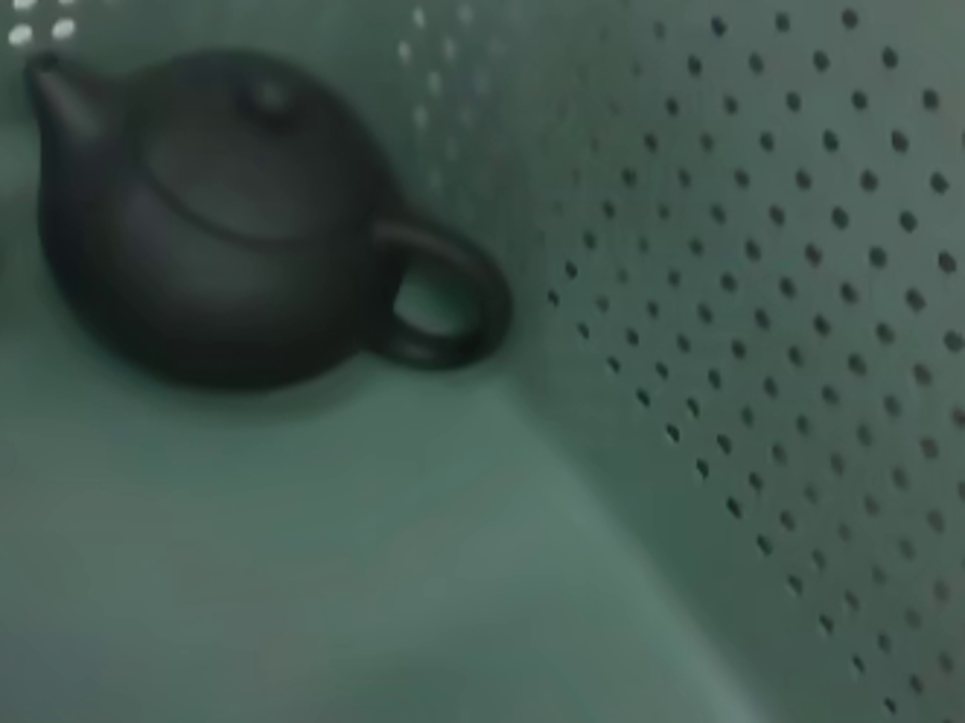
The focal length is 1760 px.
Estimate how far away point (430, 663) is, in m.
0.371
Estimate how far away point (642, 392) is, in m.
0.380
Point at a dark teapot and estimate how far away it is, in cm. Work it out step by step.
Location: (231, 240)
Edge pixels: (269, 59), (269, 386)
Size in pixels = 386 − 59 = 327 px
True size ≈ 7.0 cm
Depth = focal length × true size / size in pixels = 1760 × 7.0 / 327 = 37.7 cm
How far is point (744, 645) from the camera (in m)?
0.383
